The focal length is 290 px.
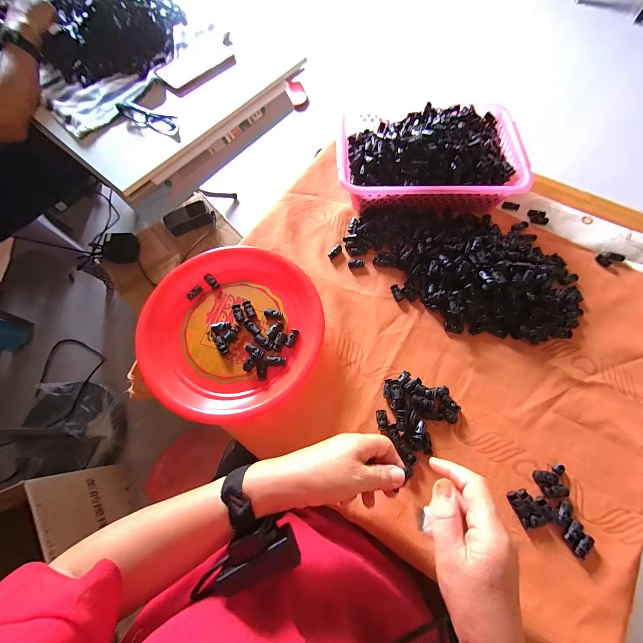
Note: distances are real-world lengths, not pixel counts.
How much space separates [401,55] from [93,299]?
2050mm

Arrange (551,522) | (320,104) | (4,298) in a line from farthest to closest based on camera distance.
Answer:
(320,104), (4,298), (551,522)

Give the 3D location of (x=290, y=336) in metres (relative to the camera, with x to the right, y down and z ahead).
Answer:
(-0.044, 0.021, 0.424)

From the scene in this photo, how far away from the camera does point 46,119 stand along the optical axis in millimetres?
632

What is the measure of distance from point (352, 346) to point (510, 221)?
14.45 inches

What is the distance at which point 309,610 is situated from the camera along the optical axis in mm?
283

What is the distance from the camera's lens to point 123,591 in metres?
0.240

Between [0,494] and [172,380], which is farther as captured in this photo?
[0,494]

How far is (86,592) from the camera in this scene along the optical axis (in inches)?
8.39

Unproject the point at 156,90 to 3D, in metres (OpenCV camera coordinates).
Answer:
(-0.355, -0.497, 0.629)

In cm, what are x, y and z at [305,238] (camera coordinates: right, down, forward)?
(-2.8, -14.6, 51.5)

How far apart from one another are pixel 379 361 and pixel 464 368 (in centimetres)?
12.3

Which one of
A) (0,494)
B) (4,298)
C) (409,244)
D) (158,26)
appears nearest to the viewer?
(409,244)

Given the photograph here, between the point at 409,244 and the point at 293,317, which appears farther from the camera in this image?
the point at 409,244

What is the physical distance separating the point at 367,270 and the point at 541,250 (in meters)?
0.293

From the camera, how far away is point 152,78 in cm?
62.9

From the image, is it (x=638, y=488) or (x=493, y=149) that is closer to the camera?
(x=638, y=488)

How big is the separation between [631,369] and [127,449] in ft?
3.809

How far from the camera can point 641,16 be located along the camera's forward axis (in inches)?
58.96

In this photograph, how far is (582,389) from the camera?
41.3 cm

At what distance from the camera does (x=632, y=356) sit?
1.398 feet

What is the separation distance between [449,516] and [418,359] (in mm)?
216

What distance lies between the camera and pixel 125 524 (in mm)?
272
